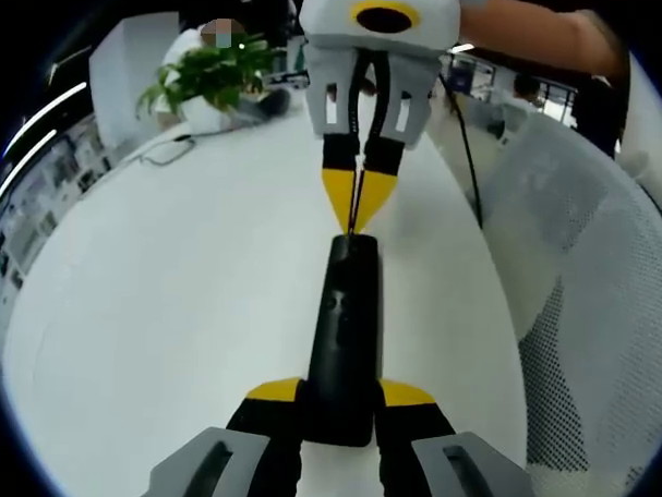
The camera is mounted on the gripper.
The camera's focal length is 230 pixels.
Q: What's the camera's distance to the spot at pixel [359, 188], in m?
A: 0.153
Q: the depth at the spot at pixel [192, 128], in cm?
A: 53.7
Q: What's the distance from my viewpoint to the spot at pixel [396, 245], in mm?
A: 195
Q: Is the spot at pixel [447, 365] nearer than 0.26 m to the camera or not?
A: Yes
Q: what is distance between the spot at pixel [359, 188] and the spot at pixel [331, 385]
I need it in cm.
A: 12.2
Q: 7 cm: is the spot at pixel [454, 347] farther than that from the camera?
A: Yes
